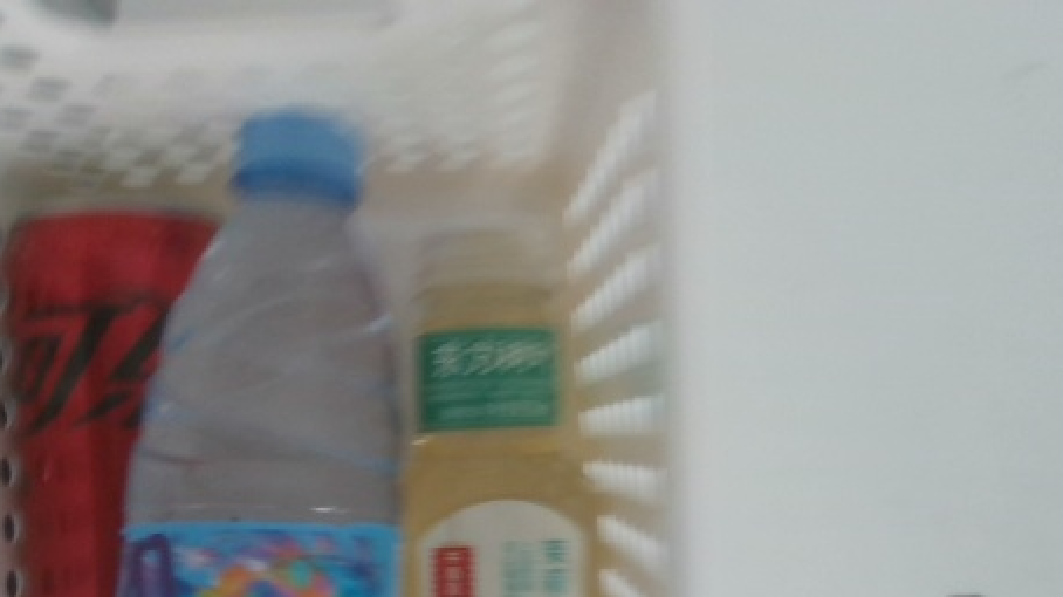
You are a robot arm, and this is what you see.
direct distance the blue cap at pixel 300,160–the bottle at pixel 263,464	0.075 meters.
the blue cap at pixel 300,160 est. width	0.028 meters.
the red can at pixel 97,261 z distance from camera	0.270 meters.
